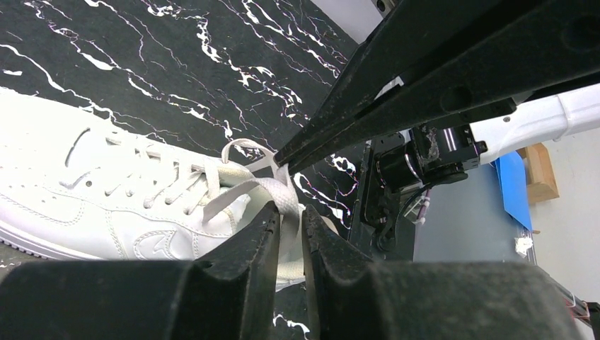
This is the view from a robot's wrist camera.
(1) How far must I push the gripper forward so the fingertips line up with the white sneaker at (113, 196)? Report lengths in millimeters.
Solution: about 31 mm
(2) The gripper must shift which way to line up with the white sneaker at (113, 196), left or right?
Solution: left
